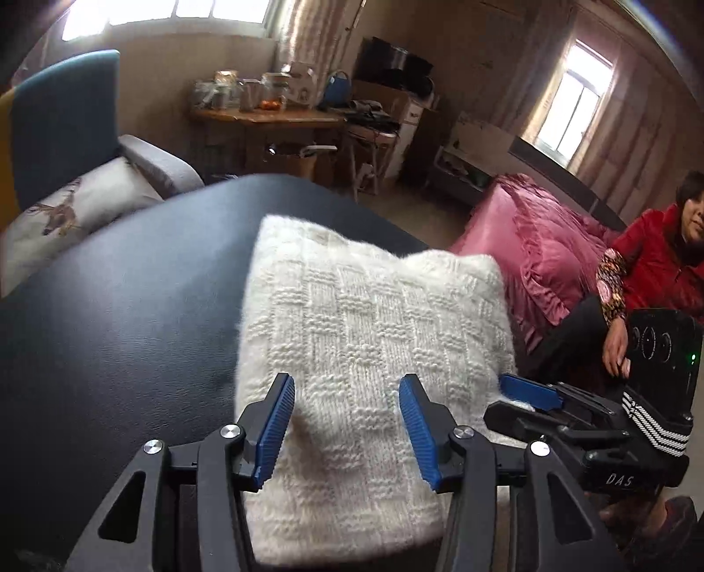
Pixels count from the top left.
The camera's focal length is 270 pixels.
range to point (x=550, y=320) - 0.618 metres
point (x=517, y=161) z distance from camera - 1.898 metres
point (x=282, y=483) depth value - 0.112 metres
